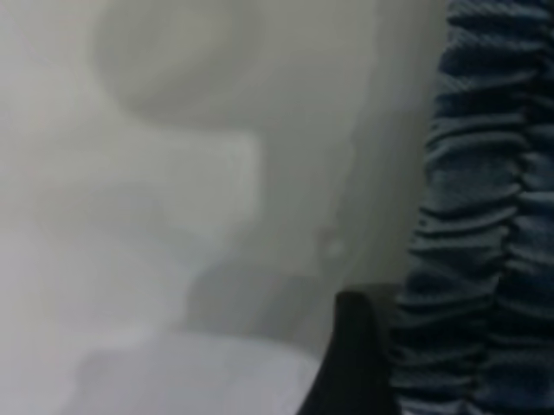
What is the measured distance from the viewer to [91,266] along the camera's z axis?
12.5 cm

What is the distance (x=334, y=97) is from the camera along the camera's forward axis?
0.115 m

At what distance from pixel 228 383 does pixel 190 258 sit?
3.5 centimetres

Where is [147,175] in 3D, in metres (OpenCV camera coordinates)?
(-0.031, -0.009, 0.121)

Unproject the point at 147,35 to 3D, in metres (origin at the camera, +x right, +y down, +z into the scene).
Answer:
(-0.029, -0.038, 0.113)

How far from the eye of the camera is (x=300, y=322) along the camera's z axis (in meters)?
0.131

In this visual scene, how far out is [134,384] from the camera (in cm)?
13.3

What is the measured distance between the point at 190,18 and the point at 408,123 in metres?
0.052

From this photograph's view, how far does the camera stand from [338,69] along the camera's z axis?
0.114m

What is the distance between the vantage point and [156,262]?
0.126 metres

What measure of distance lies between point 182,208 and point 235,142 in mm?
20

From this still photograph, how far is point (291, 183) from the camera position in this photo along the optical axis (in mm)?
122

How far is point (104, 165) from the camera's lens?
4.72 inches

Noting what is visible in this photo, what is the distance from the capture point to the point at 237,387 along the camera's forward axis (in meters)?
0.135

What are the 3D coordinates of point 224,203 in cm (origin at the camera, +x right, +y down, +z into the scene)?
(-1.3, -0.2, 12.3)

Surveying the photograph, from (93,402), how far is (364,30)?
11.0 cm

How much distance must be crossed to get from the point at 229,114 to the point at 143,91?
19mm

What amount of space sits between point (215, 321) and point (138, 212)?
0.107 ft
